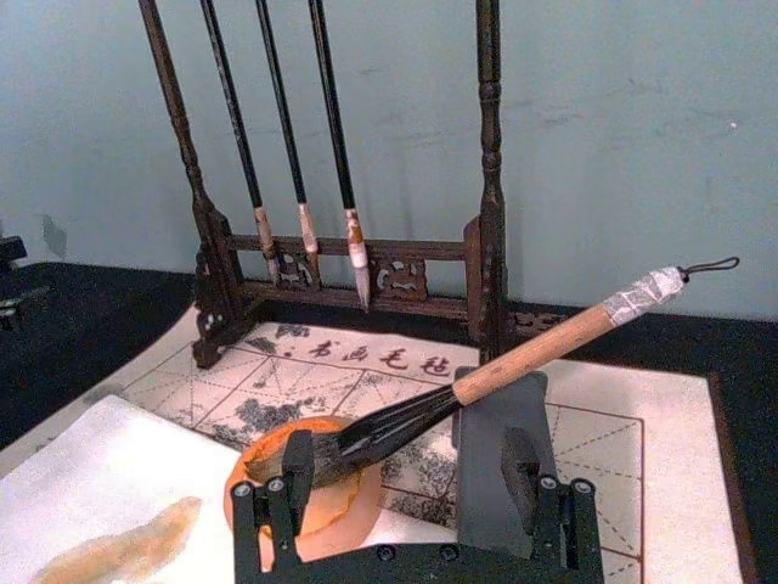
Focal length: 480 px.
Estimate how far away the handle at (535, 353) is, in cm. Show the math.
Actual size ≈ 11.6 cm
Edges: (456, 397), (681, 274)
Apparent size = √((681 − 456)² + (397 − 274)²) = 256 px
Depth = focal length × actual size / apparent size = 480 × 11.6 / 256 = 21.8 cm
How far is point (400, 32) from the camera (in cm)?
40.3
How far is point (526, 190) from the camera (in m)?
0.421
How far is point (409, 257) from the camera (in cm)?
35.2
